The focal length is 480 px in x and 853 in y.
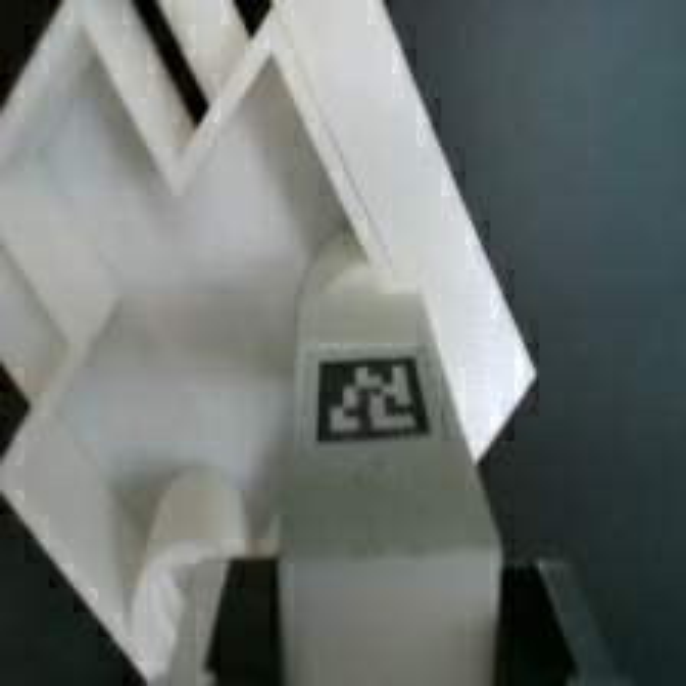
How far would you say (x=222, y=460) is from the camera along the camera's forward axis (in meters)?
0.173

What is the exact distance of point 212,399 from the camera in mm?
168

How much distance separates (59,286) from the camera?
134 millimetres

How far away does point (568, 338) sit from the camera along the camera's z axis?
17.9 cm

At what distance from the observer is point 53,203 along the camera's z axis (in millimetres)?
145

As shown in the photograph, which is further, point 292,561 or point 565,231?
point 565,231

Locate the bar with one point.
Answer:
(381, 430)

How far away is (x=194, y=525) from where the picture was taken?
153 mm

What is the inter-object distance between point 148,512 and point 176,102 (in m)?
0.082

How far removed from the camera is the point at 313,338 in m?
0.101

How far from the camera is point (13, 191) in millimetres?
132

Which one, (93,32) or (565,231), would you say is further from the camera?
(565,231)

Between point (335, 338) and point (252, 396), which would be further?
point (252, 396)

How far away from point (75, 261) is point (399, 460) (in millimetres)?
113

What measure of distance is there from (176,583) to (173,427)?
0.033m

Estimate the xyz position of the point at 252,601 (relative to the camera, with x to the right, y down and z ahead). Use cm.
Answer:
(-1.5, 2.3, 7.6)

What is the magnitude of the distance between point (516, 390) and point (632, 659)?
0.119 m

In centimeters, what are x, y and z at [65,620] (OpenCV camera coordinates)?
(-10.3, 5.8, 17.7)
